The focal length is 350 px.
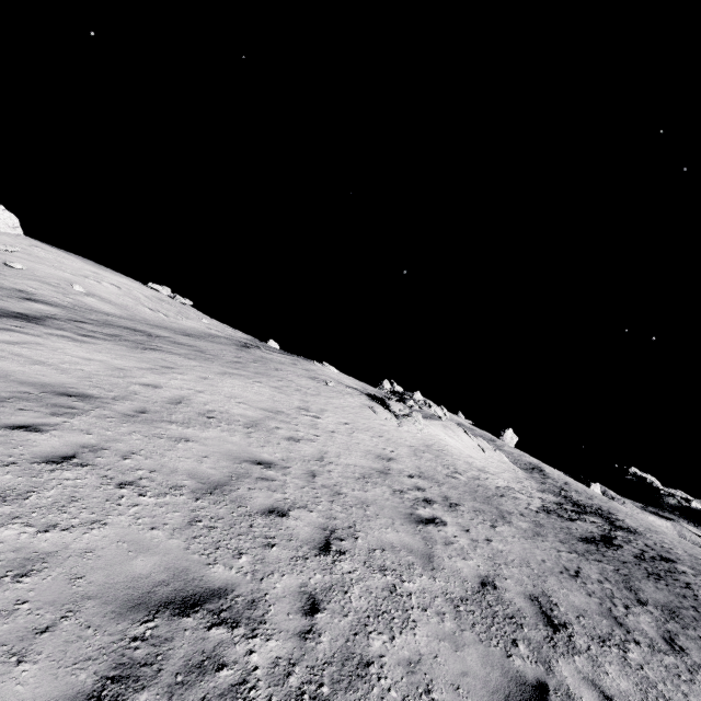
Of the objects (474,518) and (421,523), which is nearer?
(421,523)

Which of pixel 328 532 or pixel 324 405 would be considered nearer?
pixel 328 532

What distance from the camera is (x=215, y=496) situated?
575cm

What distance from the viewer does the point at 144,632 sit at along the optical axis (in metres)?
3.12

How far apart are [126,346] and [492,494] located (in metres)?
14.7

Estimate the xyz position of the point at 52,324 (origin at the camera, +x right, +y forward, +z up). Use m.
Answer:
(-9.82, 11.53, 0.85)

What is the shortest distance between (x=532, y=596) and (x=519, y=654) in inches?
87.2

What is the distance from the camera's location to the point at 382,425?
626 inches

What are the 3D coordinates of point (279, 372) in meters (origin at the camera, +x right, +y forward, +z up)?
(-3.44, 17.05, -1.09)

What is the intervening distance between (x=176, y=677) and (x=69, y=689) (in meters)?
0.73

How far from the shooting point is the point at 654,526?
2528 cm

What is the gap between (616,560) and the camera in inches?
448

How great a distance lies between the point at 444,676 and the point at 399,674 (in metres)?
0.61

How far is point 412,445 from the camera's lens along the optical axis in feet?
49.6

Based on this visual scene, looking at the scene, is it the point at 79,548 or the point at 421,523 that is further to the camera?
the point at 421,523

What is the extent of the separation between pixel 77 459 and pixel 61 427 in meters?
1.12

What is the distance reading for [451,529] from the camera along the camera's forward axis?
8406mm

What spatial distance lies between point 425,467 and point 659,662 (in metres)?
7.76

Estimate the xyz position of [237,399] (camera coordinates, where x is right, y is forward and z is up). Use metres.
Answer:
(-3.69, 11.41, -1.59)

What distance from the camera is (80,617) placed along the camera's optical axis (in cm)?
304

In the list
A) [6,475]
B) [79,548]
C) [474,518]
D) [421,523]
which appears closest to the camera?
[79,548]

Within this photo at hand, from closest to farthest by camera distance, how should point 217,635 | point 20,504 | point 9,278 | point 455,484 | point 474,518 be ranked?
point 217,635
point 20,504
point 474,518
point 455,484
point 9,278

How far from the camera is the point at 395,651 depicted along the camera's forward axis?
159 inches
